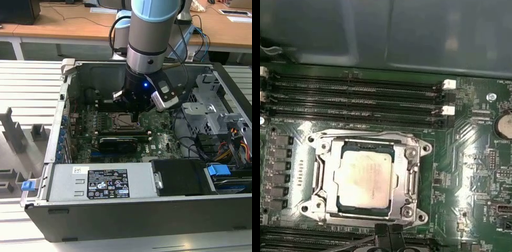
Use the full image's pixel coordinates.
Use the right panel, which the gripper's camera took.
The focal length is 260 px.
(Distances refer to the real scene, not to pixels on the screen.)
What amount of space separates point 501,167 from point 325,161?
142mm

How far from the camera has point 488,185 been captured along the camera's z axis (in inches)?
8.19

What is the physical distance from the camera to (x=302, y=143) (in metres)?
0.204

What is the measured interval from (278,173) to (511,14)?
0.615ft

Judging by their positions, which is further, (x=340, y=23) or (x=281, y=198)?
(x=281, y=198)

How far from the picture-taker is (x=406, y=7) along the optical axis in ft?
0.434

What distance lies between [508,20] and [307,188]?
0.176 metres

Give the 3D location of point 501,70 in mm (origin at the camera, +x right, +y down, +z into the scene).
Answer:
(92, -44, 209)

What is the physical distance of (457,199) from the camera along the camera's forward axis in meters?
0.205

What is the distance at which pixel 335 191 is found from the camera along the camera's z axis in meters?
0.194

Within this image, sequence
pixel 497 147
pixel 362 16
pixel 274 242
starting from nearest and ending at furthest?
pixel 362 16 < pixel 274 242 < pixel 497 147

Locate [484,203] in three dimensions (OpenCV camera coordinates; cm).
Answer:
(7.9, 6.3, 20.6)

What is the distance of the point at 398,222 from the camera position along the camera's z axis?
0.195m

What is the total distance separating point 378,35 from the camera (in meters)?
0.163

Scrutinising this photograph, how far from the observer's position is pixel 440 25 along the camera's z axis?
0.483ft

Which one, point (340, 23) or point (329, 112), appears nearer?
point (340, 23)

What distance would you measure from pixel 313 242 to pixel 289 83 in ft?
0.426

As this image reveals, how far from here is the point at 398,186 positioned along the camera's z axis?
19.6 centimetres

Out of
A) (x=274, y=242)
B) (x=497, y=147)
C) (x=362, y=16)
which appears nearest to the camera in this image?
(x=362, y=16)

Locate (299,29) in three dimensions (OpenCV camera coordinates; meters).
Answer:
(-0.056, -0.063, 0.165)

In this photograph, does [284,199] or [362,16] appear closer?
[362,16]

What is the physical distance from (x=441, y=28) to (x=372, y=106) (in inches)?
3.23

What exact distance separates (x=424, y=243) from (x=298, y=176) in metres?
0.113
